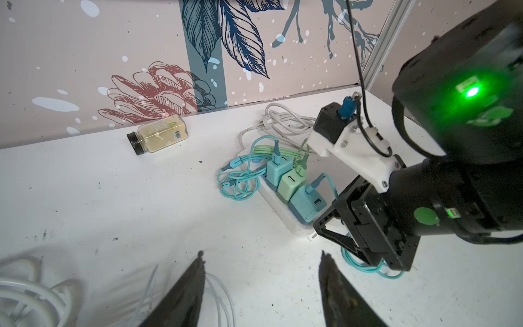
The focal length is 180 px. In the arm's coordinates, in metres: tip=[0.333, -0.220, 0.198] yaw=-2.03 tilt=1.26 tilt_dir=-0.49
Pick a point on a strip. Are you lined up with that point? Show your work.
Strip: at (293, 226)
Spot straight below the gripper: (244, 319)
Gap right in the picture ≈ 0.070 m
Gap up in the picture ≈ 0.105 m
Picture right, in the arm's axes = (cos(yaw), sin(yaw)) = (cos(-2.03), sin(-2.03)) = (-0.443, -0.896)
Picture up, in the arm's axes = (-sin(yaw), cos(yaw)) = (0.896, -0.443)
Move = gap right × picture right + gap up × picture up = 0.070 × (-0.443, -0.896) + 0.105 × (0.896, -0.443) = (0.063, -0.109) m
Goal = tip + move = (0.333, -0.220) + (0.063, -0.109) = (0.396, -0.329) m
Length of the move = √(0.063² + (-0.109)²) = 0.126 m
Lined up (within 0.02 m)? 0.126 ≥ 0.02, so no
